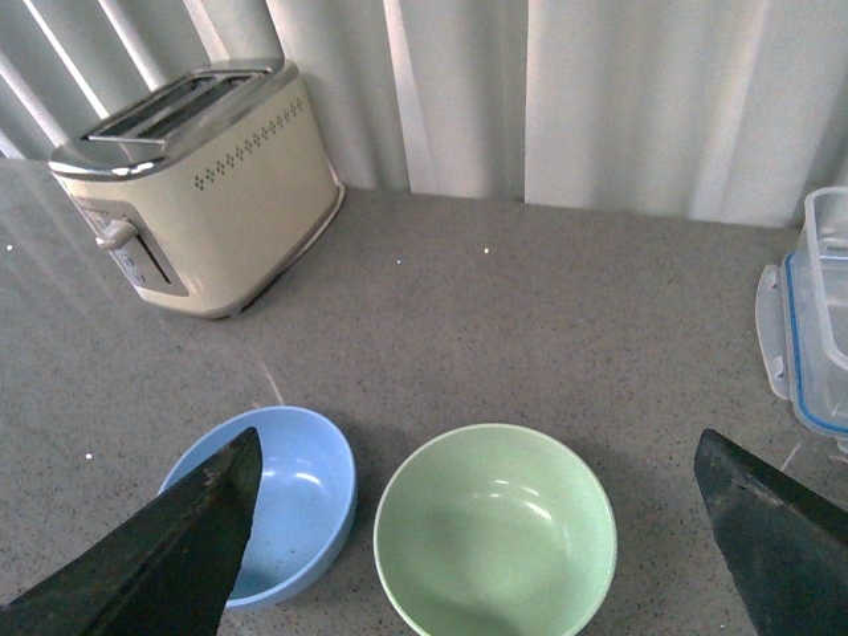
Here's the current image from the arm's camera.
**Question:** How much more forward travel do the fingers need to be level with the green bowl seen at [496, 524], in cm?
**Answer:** 15 centimetres

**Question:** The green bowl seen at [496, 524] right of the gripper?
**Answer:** yes

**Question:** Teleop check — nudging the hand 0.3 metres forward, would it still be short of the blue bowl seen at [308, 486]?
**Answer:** no

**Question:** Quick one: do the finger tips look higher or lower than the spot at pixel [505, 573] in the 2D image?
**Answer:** higher

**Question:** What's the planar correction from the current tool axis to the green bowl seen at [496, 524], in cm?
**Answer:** right by 4 centimetres, down by 21 centimetres

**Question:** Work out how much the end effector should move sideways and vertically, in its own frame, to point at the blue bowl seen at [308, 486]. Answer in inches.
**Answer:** left by 4 inches, down by 9 inches

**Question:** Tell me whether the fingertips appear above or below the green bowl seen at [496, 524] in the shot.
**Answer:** above

